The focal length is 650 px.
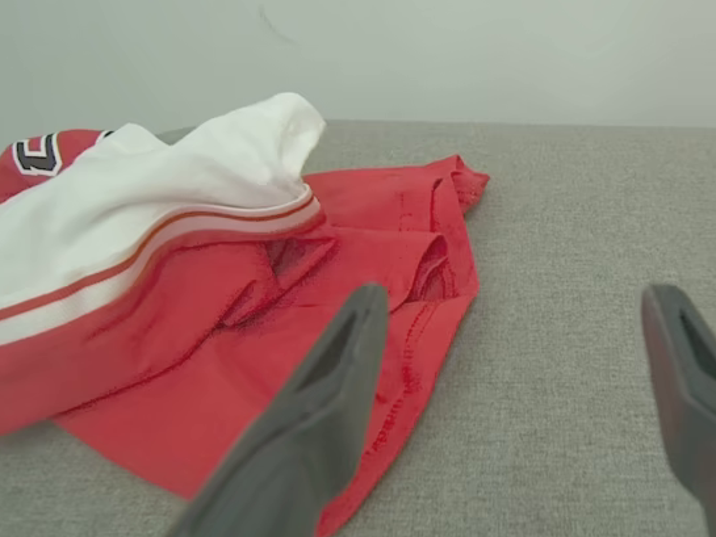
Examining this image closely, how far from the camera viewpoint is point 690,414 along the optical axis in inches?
2.95

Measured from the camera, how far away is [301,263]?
297 mm

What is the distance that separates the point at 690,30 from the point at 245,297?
46.3 centimetres

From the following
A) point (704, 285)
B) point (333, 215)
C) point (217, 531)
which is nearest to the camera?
point (217, 531)

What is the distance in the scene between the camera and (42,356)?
0.831ft

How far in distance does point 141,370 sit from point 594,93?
1.540ft

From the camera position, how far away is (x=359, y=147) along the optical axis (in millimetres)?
432

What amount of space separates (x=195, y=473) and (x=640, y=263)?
0.206 metres

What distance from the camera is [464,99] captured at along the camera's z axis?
0.602 m

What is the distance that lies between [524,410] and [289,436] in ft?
0.578

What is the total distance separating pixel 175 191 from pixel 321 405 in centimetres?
18.7

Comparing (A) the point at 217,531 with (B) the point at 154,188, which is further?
(B) the point at 154,188

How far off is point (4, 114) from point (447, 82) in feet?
1.489

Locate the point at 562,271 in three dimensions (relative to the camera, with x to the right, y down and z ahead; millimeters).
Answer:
(95, 2, 293)

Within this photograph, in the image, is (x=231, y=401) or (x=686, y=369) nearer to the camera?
(x=686, y=369)

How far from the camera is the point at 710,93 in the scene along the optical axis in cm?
54.2

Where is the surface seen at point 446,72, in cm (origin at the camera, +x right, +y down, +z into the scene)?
(7.9, -18.3, 59.2)

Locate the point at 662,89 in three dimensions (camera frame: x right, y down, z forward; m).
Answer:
(0.279, -0.167, 0.551)

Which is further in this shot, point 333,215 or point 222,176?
point 333,215

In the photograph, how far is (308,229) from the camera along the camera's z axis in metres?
0.289

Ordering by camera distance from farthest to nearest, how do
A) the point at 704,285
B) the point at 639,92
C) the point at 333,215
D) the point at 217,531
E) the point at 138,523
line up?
the point at 639,92 → the point at 333,215 → the point at 704,285 → the point at 138,523 → the point at 217,531

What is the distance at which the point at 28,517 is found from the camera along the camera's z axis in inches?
10.01

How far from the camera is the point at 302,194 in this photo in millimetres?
270
